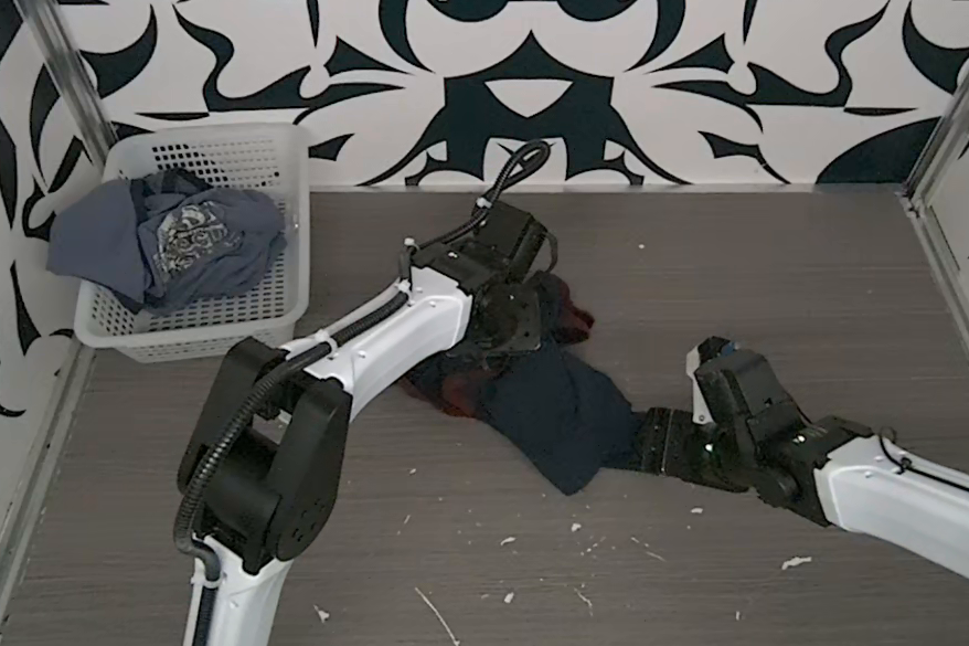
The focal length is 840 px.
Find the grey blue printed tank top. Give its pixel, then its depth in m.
(173, 241), 1.071 m
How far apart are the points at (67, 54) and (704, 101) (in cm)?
84.7
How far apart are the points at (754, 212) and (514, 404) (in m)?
0.539
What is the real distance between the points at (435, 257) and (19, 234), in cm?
59.7
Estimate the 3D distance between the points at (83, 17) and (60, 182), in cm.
21.8
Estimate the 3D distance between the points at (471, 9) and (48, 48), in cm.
53.5
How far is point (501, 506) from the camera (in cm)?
93.1
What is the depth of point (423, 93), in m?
1.154
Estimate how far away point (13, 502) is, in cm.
98.3
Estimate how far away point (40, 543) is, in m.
0.914
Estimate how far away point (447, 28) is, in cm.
107.6
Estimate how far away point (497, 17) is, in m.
1.071
